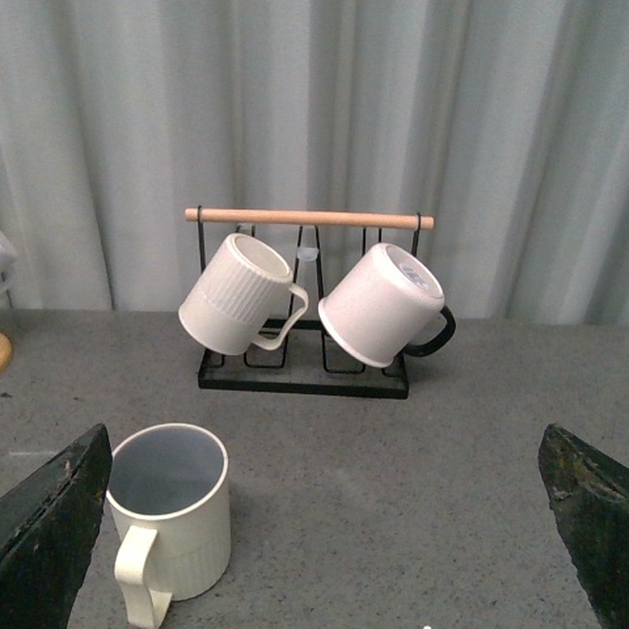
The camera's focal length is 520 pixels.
how much left or right till im lined up with the cup at 168,484
Measure in cm. Answer: 9.1 cm to the left.
left or right for the smooth white mug at 389,298 Answer: Right.
Suppose you drive the end effector forward by 10 cm. Would you still come up short of the smooth white mug at 389,298? Answer: Yes.
For the cup at 168,484, give the up-or-down offset from the gripper's boresight in the wrist image. Measure in cm. Answer: 24.8 cm down.
How far must I push the gripper forward so the fingertips line up with the cup at 168,484, in cm? Answer: ~21.5 cm.
